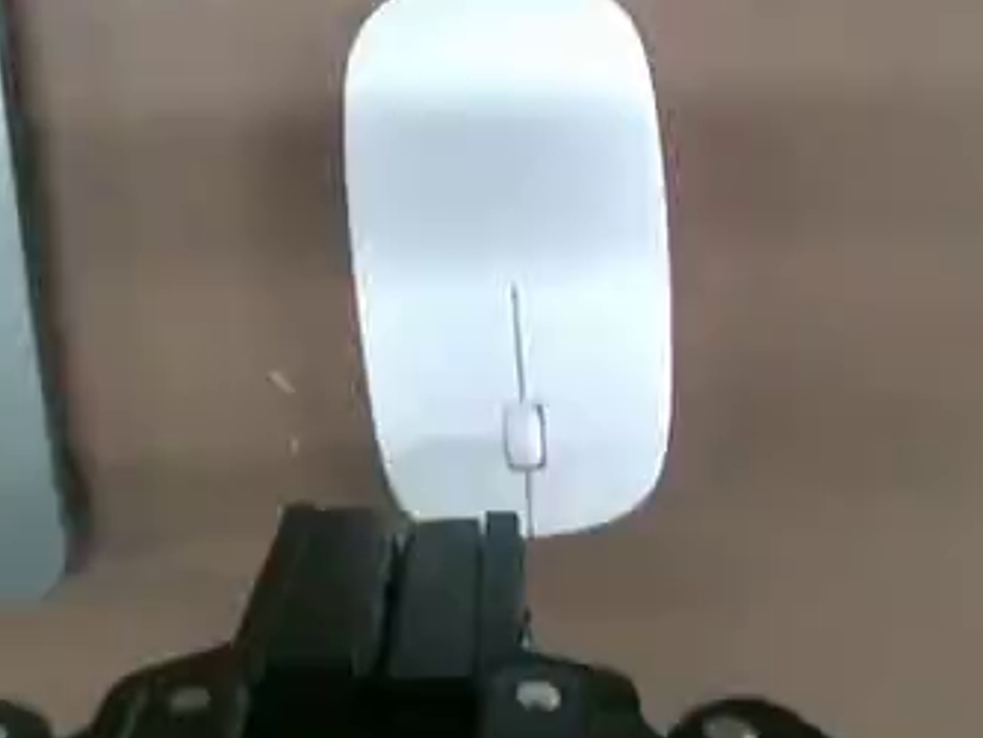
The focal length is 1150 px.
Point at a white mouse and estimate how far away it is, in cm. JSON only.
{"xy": [503, 152], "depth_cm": 21.2}
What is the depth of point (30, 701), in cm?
24.2
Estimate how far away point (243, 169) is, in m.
0.223
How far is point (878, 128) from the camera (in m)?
0.225
